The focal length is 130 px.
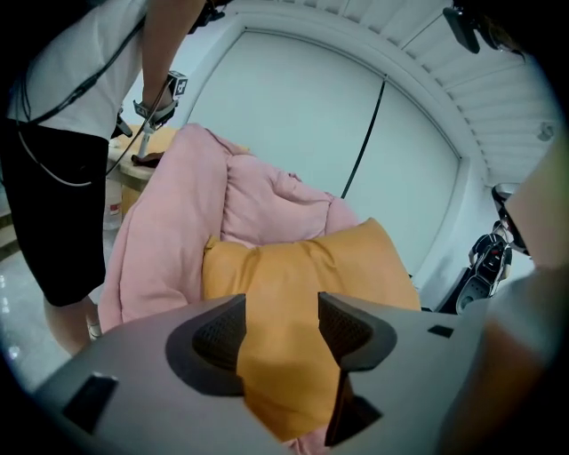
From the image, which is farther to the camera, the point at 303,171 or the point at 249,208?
the point at 303,171

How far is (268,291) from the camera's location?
17.0 centimetres

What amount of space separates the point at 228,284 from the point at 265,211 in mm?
191

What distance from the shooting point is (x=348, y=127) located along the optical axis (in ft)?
3.368

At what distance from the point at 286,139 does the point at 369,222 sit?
3.486ft

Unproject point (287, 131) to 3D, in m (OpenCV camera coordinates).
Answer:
(0.033, -0.879, 1.046)

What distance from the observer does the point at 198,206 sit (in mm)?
177

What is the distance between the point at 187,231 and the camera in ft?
0.486

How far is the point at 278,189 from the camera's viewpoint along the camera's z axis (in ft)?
1.107

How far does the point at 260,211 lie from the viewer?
0.998ft

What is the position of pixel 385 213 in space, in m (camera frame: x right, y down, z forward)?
(1.107, -0.166, 1.256)

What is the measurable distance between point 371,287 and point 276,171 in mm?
339

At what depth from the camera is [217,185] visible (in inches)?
9.00

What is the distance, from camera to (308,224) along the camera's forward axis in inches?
15.80

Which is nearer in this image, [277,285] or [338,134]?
[277,285]

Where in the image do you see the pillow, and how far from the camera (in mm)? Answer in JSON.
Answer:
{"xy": [302, 267], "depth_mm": 210}

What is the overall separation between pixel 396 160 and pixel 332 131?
78.0cm

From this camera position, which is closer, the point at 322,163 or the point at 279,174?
the point at 279,174
